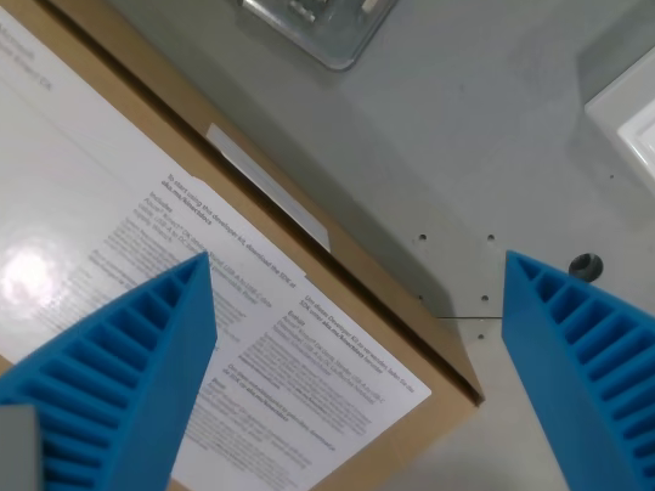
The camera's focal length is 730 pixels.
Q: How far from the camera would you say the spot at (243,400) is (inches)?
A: Close to 14.2 inches.
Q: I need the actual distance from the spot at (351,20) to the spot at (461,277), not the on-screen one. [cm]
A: They're about 15.0 centimeters apart.
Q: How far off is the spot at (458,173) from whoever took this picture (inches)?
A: I'd say 14.7 inches.
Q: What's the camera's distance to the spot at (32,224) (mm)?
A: Looks like 327 millimeters.
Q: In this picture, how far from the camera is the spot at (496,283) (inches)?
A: 15.7 inches or so.
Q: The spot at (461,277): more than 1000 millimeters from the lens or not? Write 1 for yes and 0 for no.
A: 0
